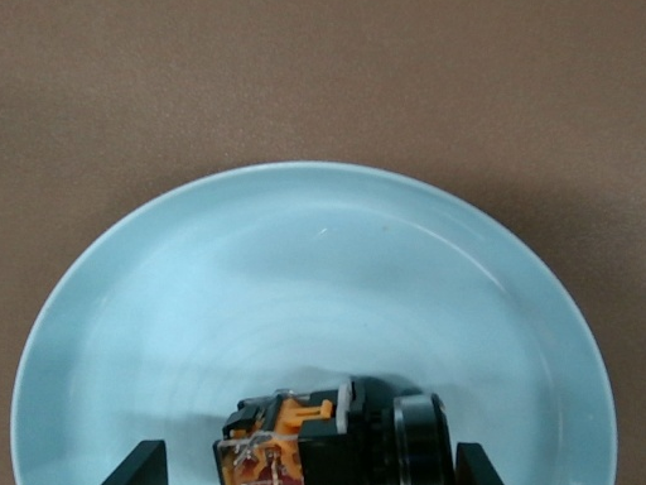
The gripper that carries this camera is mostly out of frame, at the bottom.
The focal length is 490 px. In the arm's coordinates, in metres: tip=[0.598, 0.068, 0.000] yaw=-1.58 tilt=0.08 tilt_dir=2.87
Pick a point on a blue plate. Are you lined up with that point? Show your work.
Blue plate: pixel (313, 229)
Going straight down, the gripper lands at: (311, 469)
Error right in the picture ≈ 0.003 m
Error up in the picture ≈ 0.080 m
Picture right, in the arm's axes = (cos(yaw), sin(yaw)) = (cos(-1.58), sin(-1.58)) = (-0.009, -1.000)
Picture up, in the arm's axes = (-sin(yaw), cos(yaw)) = (1.000, -0.009)
Move = error right * picture right + error up * picture up = 0.003 * (-0.009, -1.000) + 0.080 * (1.000, -0.009) = (0.080, -0.004) m
New position = tip + move = (0.598, 0.068) + (0.080, -0.004) = (0.678, 0.064) m
Distance to move = sqrt(0.080^2 + (-0.004)^2) = 0.080 m
Lined up (within 0.02 m)? 0.080 >= 0.02, so no
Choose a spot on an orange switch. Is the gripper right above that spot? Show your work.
Orange switch: pixel (332, 464)
Going straight down, the gripper lands at: (311, 469)
Error right in the picture ≈ 0.009 m
Error up in the picture ≈ 0.016 m
Picture right, in the arm's axes = (cos(yaw), sin(yaw)) = (cos(-1.58), sin(-1.58)) = (-0.009, -1.000)
Picture up, in the arm's axes = (-sin(yaw), cos(yaw)) = (1.000, -0.009)
Move = error right * picture right + error up * picture up = 0.009 * (-0.009, -1.000) + 0.016 * (1.000, -0.009) = (0.016, -0.009) m
New position = tip + move = (0.598, 0.068) + (0.016, -0.009) = (0.614, 0.059) m
Distance to move = sqrt(0.016^2 + (-0.009)^2) = 0.018 m
Lined up (within 0.02 m)? 0.018 < 0.02, so yes
